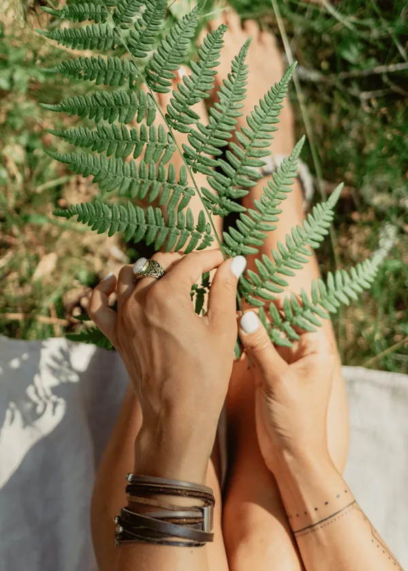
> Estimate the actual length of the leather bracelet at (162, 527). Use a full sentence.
A ruler laid along the leather bracelet at (162, 527) would read about 6.7cm.
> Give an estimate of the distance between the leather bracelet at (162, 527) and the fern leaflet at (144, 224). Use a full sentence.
The distance separating the leather bracelet at (162, 527) and the fern leaflet at (144, 224) is roughly 20.9cm.
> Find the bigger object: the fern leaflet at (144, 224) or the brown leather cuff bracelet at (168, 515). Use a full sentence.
Between the brown leather cuff bracelet at (168, 515) and the fern leaflet at (144, 224), the bigger item is the fern leaflet.
